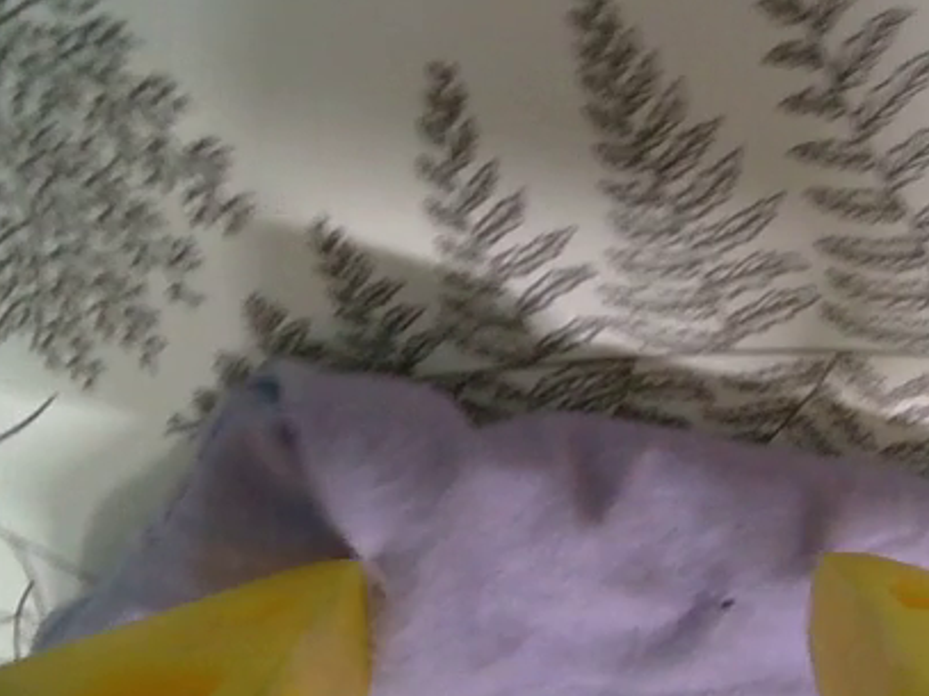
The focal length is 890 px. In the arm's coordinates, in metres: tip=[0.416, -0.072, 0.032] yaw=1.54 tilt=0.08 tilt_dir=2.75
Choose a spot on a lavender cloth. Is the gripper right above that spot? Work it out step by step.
Lavender cloth: at (592, 578)
Going straight down, the gripper lands at: (592, 577)
Error right in the picture ~ 0.000 m
Error up in the picture ~ 0.000 m
Picture right, in the arm's axes = (cos(yaw), sin(yaw)) = (cos(1.54), sin(1.54)) = (0.031, 1.000)
Picture up, in the arm's axes = (-sin(yaw), cos(yaw)) = (-1.000, 0.031)
Move = error right * picture right + error up * picture up = 0.000 * (0.031, 1.000) + 0.000 * (-1.000, 0.031) = (0.000, 0.000) m
Target = tip + move = (0.416, -0.072) + (0.000, 0.000) = (0.416, -0.072) m
Length of the move = sqrt(0.000**2 + 0.000**2) = 0.000 m
Lined up (within 0.02 m)? 0.000 < 0.02, so yes
